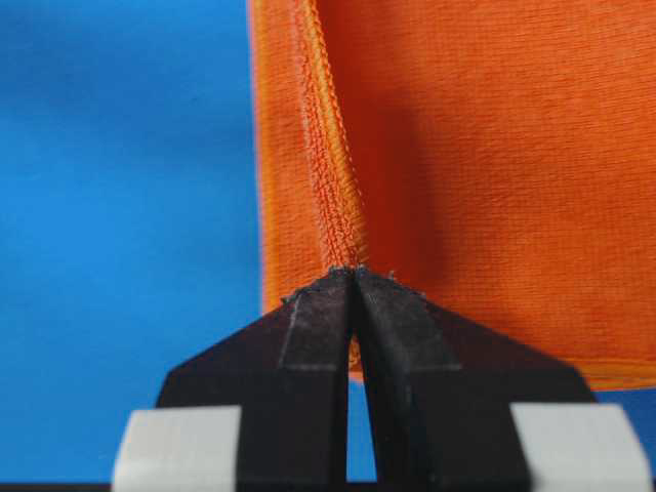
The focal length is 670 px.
In terms of depth, which comes first from the camera: point 244,98 or point 554,223? Answer in a sentence.
Point 554,223 is in front.
In terms of depth, which comes first from the camera: point 503,158 or point 141,46? Answer in a sentence.
Point 503,158 is in front.
From the camera, how far is point 252,229 in mm? Tell me briefly.
Estimated at 218 millimeters.
Tell me the distance from the camera to point 215,259. Report lengths in mm. Tell me briefly.
Estimated at 221 millimeters.
Judging from the image, how far is point 215,259 from point 554,223 in mm? Tell me briefly.
About 106 millimeters, straight-line.
